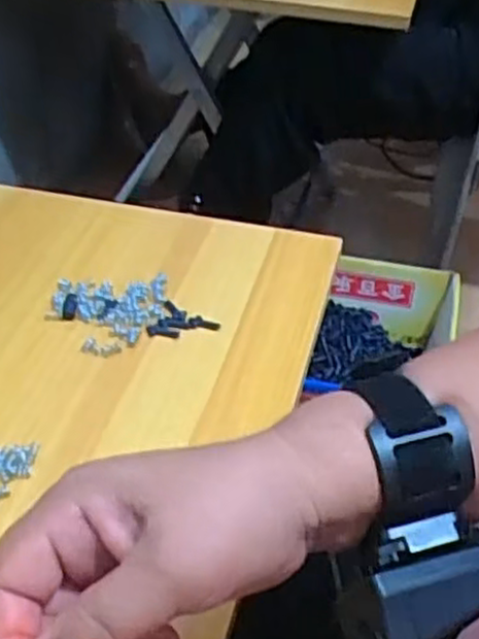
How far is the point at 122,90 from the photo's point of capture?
140.4 centimetres

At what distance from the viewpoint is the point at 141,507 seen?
241mm

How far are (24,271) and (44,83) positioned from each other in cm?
92.7

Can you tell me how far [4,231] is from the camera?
1.814 ft

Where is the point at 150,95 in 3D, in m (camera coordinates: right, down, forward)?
(-0.161, -0.405, 1.444)

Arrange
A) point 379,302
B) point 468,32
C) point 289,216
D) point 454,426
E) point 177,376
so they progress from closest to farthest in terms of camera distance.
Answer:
point 454,426, point 177,376, point 468,32, point 379,302, point 289,216

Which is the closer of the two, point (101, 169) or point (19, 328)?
point (19, 328)

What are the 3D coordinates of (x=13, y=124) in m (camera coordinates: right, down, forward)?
(-0.410, -0.352, 1.443)

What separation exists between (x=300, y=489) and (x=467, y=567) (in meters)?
0.076

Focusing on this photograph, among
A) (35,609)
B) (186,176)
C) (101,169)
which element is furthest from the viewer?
(101,169)

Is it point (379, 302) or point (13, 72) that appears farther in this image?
point (13, 72)

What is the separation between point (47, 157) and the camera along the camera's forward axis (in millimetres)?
1550

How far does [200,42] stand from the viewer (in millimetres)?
1754

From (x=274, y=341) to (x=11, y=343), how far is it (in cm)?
15.9

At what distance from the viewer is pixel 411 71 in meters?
1.051

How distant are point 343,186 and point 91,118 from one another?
0.485 meters

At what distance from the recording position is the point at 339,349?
42.39 inches

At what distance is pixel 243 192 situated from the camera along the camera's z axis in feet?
4.393

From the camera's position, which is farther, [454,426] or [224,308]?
[224,308]

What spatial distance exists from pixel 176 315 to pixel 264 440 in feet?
0.722

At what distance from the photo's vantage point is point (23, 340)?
470 millimetres

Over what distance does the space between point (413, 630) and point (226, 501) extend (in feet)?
0.275

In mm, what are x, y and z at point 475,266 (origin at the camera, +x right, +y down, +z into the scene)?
(414, -92, 1359)
